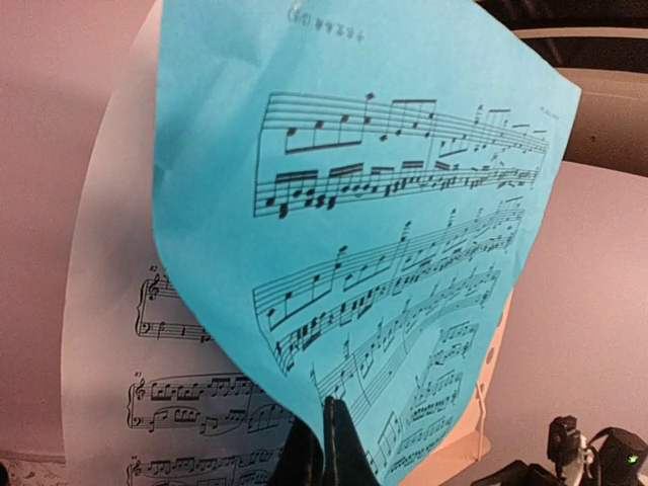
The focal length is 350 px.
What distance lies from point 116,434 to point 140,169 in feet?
0.368

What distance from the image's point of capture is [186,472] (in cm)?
13.8

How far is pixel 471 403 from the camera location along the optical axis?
323mm

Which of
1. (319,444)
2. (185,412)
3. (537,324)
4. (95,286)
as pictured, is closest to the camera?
(319,444)

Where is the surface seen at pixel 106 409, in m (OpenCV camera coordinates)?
(-0.089, 0.070, 0.112)

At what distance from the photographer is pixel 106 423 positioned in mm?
112

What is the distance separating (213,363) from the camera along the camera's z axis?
0.142 meters

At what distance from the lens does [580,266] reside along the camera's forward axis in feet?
2.011

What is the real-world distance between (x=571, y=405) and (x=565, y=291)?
0.259 meters

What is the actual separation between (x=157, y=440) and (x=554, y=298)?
2.615 ft

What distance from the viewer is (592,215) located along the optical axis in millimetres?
606

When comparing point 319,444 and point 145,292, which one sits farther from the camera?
point 145,292

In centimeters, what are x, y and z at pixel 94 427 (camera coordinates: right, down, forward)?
(-9.5, 7.9, 10.8)

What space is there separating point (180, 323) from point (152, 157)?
0.219 ft

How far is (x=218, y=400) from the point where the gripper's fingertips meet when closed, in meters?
0.075

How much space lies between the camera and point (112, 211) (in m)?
0.106

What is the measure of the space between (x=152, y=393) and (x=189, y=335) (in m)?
0.032

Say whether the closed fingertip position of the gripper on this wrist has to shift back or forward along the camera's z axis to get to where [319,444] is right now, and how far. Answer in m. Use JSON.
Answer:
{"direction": "back", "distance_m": 0.020}

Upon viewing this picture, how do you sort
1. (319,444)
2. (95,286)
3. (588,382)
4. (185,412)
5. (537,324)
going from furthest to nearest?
1. (537,324)
2. (588,382)
3. (185,412)
4. (95,286)
5. (319,444)

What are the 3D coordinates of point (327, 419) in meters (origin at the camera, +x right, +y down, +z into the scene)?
(0.002, 0.046, 0.080)

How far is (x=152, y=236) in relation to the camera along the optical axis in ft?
0.386

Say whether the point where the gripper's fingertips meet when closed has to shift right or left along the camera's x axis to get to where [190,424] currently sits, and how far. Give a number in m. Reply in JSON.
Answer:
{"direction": "left", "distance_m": 0.061}

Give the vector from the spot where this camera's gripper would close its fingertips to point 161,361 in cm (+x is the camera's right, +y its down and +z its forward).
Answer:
(-6.6, -0.1, 3.3)

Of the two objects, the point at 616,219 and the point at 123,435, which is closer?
the point at 123,435

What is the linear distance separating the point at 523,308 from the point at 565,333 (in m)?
0.121

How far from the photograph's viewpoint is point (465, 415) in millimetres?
317

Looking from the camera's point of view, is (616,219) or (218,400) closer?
(218,400)
